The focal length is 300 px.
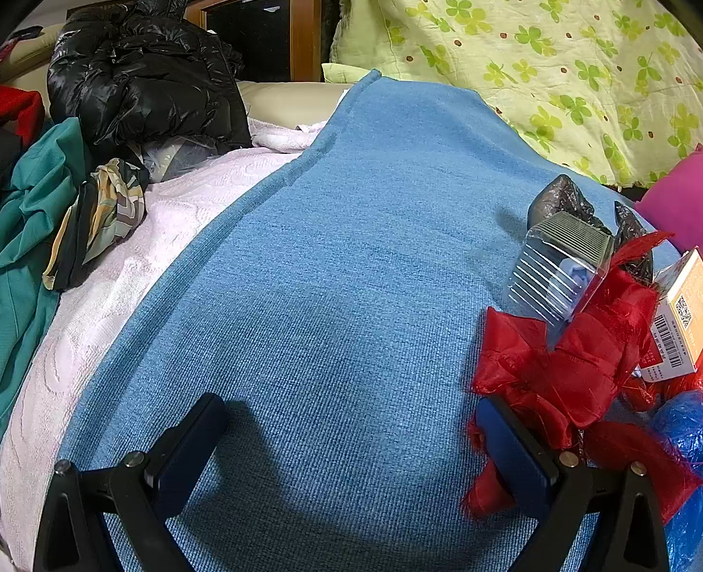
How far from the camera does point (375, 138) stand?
354 millimetres

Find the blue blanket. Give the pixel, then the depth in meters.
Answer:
(350, 281), 0.157 meters

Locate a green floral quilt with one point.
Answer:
[565,70]

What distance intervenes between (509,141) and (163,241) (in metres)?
0.489

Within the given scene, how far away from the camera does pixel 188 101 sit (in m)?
0.281

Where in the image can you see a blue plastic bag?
[695,463]

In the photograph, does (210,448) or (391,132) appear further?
(391,132)

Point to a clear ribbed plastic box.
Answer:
(561,266)

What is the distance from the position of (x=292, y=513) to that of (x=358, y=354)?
7.0 cm

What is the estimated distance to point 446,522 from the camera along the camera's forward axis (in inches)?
2.82

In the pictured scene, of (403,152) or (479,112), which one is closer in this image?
(403,152)

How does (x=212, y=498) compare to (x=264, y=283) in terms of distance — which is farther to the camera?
(x=264, y=283)

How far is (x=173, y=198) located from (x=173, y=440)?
26.4 cm

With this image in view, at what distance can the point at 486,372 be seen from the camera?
0.108 metres

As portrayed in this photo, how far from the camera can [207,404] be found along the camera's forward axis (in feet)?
0.299

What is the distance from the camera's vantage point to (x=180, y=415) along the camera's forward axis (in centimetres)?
9.8

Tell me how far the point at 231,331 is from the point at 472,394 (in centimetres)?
11.2

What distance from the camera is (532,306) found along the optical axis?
0.136m

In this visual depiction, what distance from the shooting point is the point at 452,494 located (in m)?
0.079

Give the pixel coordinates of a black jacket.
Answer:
(144, 75)

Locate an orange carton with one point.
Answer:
[690,314]

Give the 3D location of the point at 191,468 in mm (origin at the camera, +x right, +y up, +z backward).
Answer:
(-52, -58, -71)

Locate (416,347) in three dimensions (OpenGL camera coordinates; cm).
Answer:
(2.9, -2.7, -12.6)
